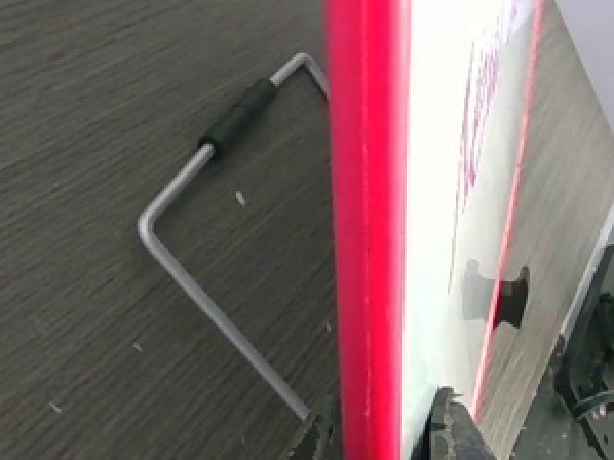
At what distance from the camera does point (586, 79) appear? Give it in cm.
73.8 centimetres.
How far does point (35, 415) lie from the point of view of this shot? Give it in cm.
22.3 centimetres.
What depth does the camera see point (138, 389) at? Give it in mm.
251 millimetres.
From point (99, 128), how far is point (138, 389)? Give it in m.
0.087 metres.
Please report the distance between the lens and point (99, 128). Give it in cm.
27.7 centimetres.
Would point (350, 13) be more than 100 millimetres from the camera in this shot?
No.
